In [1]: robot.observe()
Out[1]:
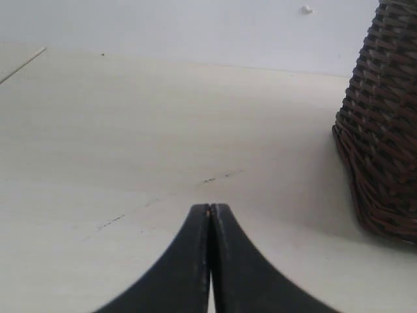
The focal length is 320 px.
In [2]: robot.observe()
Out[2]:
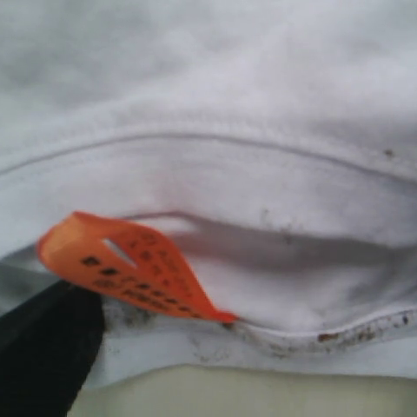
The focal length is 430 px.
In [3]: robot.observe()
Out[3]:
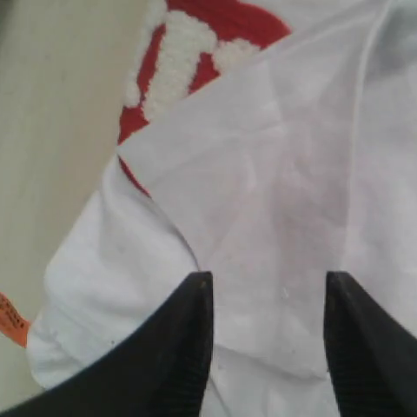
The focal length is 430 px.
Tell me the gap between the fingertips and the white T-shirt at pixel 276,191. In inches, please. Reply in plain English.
From the fingertips, the distance to the white T-shirt at pixel 276,191 comes to 2.0 inches.

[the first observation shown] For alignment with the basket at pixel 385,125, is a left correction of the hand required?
Nope.

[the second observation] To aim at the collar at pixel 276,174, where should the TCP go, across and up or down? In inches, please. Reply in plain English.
Aiming the tool tip at the collar at pixel 276,174 without moving forward requires 0.0 inches right and 1.6 inches up.

